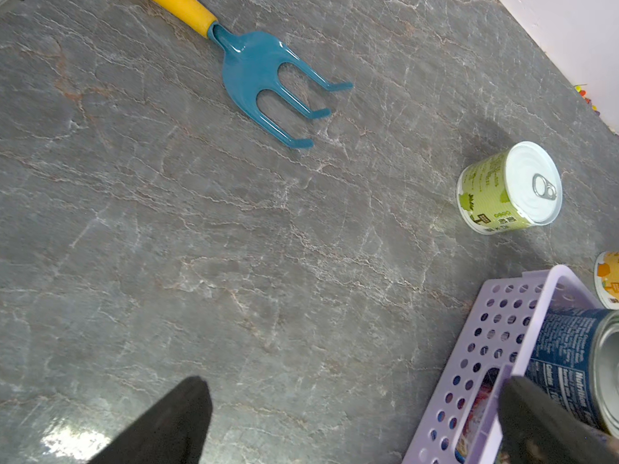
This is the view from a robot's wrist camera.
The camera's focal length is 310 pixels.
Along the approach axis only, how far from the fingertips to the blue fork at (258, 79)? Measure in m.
About 0.210 metres

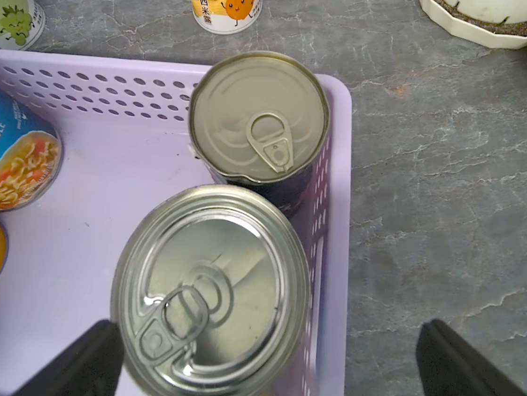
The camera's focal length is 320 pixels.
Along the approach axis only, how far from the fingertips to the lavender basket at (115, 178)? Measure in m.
About 0.175 metres

